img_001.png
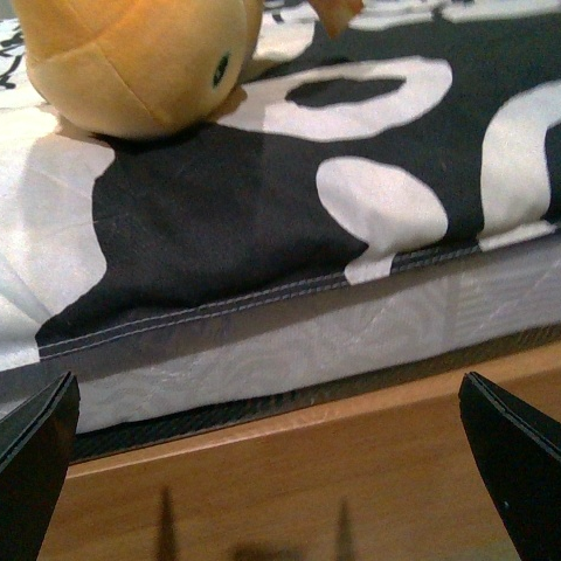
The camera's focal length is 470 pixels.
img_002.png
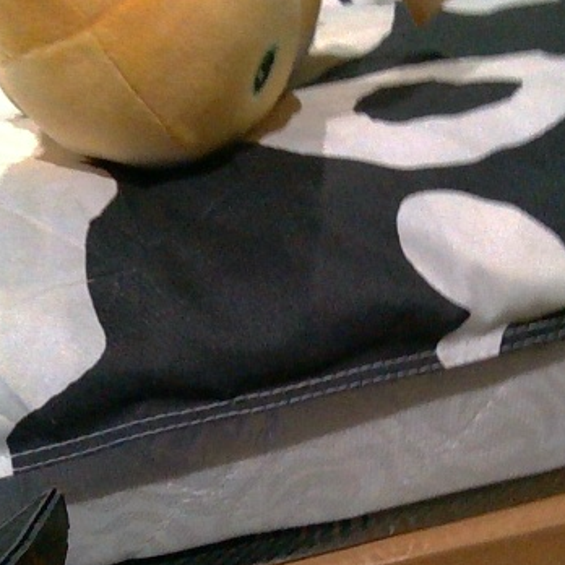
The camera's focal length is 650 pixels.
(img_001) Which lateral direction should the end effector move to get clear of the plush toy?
right
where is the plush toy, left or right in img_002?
left
